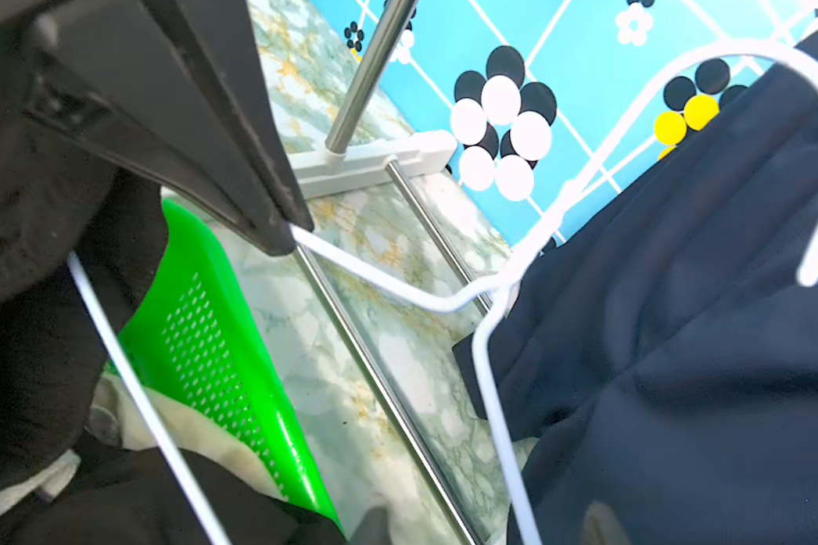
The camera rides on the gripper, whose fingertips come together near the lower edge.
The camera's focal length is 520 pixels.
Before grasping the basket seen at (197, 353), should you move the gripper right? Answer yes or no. No
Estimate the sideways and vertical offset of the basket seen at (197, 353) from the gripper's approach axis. Go 184 mm left and 129 mm down.
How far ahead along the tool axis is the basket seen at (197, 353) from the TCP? The basket seen at (197, 353) is 212 mm ahead.
